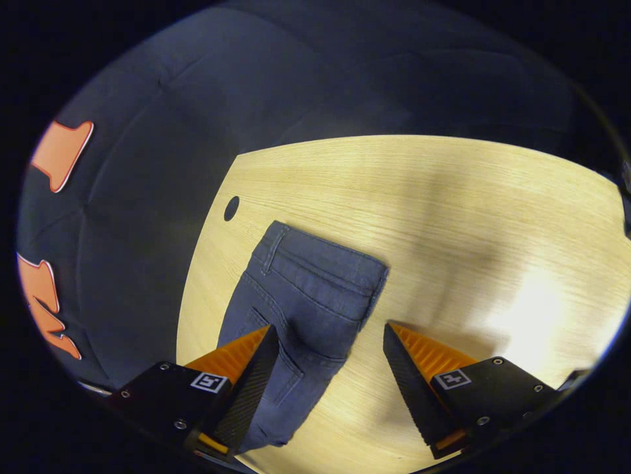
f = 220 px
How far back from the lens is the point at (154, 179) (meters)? 0.288
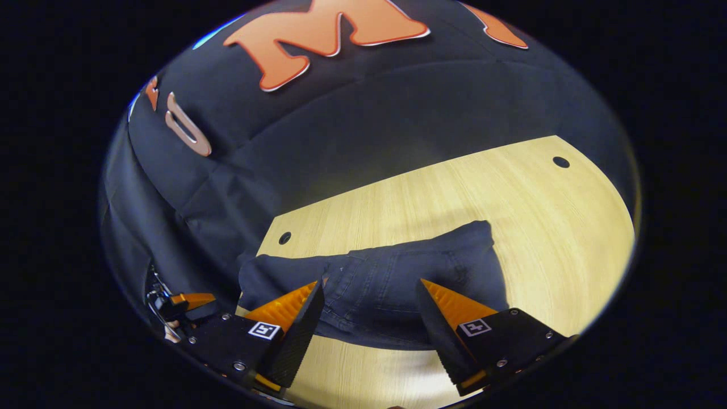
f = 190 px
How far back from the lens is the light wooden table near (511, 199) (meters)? 0.272
